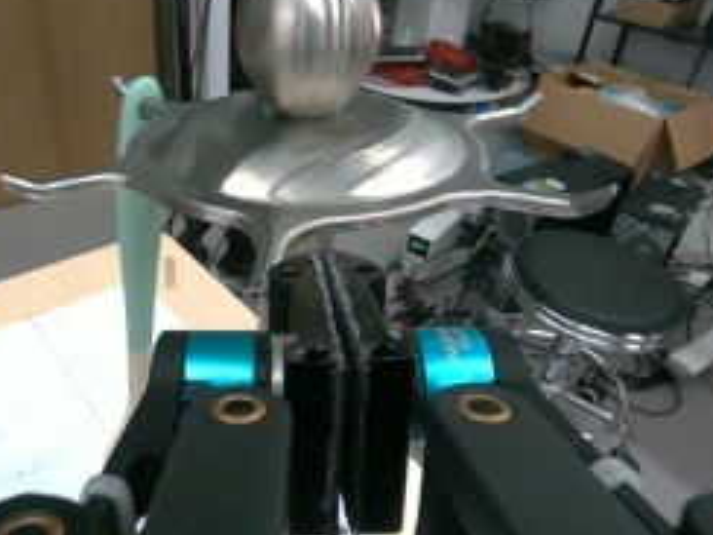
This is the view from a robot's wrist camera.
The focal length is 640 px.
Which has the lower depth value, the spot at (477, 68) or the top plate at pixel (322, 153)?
the top plate at pixel (322, 153)

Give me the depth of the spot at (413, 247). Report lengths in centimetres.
185.9 cm

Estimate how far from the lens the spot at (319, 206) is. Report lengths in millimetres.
114 mm

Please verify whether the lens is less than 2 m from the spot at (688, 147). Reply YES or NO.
NO

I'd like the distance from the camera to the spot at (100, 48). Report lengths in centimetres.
194.1 cm

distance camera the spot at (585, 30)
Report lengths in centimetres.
311.0 cm

